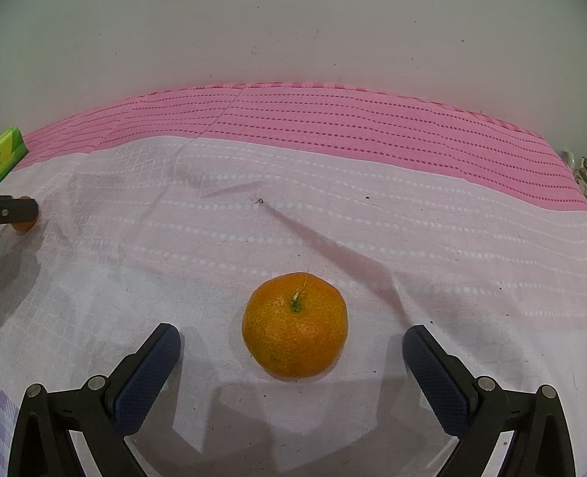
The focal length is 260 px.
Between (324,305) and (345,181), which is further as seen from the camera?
(345,181)

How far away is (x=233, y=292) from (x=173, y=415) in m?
0.064

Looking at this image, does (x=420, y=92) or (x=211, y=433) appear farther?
(x=420, y=92)

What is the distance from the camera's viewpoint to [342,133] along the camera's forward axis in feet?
0.713

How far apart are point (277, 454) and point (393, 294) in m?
0.089

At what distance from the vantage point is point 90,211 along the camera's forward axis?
15.9 centimetres

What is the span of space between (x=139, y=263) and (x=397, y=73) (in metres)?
0.333

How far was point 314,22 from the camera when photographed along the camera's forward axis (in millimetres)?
230

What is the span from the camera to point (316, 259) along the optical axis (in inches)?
5.19

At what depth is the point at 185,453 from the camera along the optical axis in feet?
0.244

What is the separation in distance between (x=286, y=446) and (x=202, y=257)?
0.099 meters

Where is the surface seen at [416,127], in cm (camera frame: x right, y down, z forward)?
(12.5, -11.4, 23.2)

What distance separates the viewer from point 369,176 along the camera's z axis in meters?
0.181

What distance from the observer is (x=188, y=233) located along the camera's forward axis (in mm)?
142

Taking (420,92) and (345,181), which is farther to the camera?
(420,92)

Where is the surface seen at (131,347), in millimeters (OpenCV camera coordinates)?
(-77, 51, 101)

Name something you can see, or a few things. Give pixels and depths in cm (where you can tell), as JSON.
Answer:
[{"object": "orange", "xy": [295, 325], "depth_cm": 8.9}, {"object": "small tomato", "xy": [25, 226]}, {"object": "tablecloth", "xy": [419, 233], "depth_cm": 14.8}]

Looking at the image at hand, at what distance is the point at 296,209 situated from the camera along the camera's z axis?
149mm
